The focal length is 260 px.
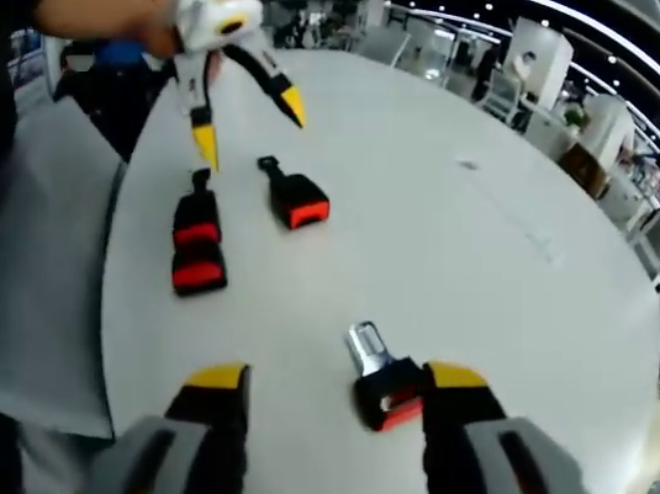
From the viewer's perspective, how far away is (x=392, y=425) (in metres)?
0.151

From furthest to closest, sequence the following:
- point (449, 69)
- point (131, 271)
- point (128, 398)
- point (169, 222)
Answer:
1. point (449, 69)
2. point (169, 222)
3. point (131, 271)
4. point (128, 398)

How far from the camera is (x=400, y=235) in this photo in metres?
0.303

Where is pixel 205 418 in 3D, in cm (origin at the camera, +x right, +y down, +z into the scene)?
(-4.0, 5.5, 6.4)

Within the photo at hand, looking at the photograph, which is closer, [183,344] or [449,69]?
[183,344]

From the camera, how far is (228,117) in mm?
490

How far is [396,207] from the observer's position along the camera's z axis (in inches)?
13.25

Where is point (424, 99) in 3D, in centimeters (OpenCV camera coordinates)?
(34.0, -52.7, 77.7)

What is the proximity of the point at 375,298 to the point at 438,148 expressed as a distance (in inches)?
16.05

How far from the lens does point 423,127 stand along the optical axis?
56.3cm

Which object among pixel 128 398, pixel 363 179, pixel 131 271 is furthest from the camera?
pixel 363 179

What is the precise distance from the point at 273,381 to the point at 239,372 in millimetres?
105

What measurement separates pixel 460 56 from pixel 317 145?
463.9 cm

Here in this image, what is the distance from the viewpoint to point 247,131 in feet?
1.462

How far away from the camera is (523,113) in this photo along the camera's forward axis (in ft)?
6.840

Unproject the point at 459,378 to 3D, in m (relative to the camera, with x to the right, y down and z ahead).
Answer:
(0.052, 0.052, 0.085)

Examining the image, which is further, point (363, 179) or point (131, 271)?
point (363, 179)

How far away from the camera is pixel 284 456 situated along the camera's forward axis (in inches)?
5.58

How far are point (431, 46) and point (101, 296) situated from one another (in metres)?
5.011

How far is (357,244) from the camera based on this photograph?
284 mm

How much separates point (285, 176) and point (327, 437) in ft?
0.913

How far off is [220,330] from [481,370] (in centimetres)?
24.5

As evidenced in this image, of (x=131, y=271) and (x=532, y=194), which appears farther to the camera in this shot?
(x=532, y=194)
